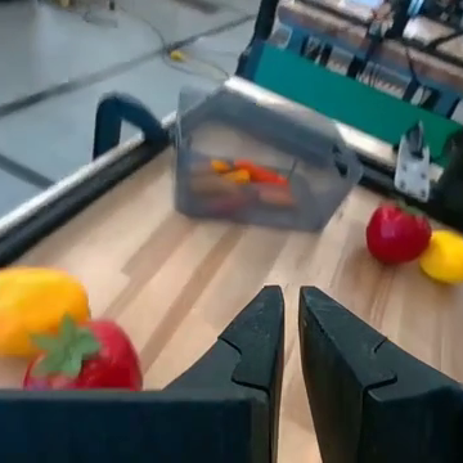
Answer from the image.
Q: width of the red fruit located at (x=398, y=232)?
A: About 2.6 in
Q: When you look at this photo, can you tell me which of the two, the red fruit located at (x=398, y=232) or the yellow fruit located at (x=12, y=308), is positioned farther away from the camera that took it?
A: The red fruit
